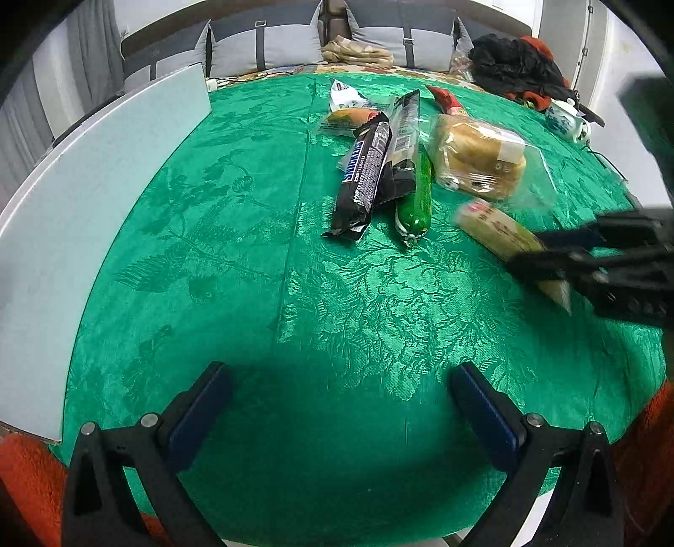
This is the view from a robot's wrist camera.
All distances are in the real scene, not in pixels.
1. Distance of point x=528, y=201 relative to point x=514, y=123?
The vector from point x=514, y=123 to point x=528, y=201 has a length of 0.319 m.
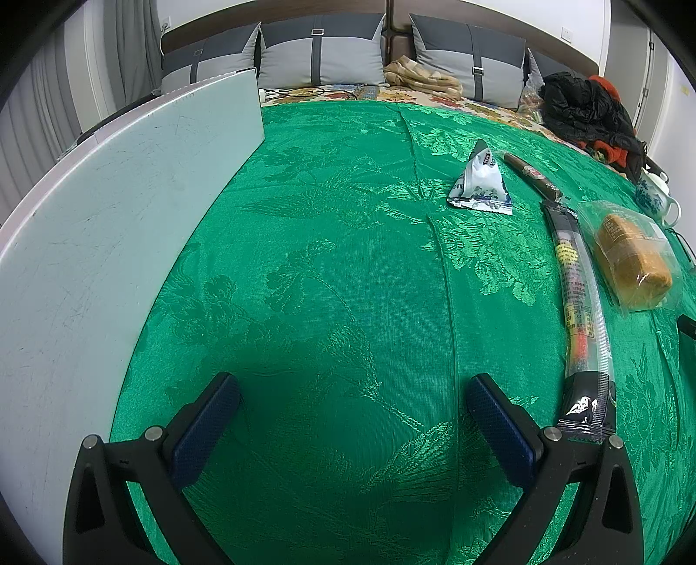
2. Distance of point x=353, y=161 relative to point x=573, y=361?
The vector from point x=573, y=361 to point x=353, y=161 has a length of 0.242 m.
